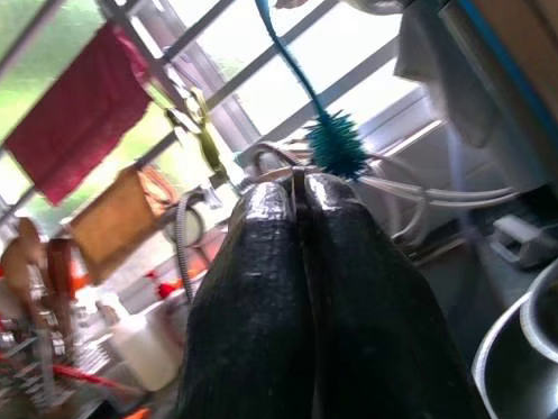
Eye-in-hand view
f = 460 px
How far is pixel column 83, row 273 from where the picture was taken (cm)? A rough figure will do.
approx. 85 cm
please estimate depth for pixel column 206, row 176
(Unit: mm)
approx. 772 mm
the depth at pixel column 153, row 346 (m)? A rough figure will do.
approx. 0.82 m
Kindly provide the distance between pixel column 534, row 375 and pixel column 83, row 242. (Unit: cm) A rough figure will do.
approx. 77 cm
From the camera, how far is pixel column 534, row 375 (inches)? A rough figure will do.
approx. 11 in
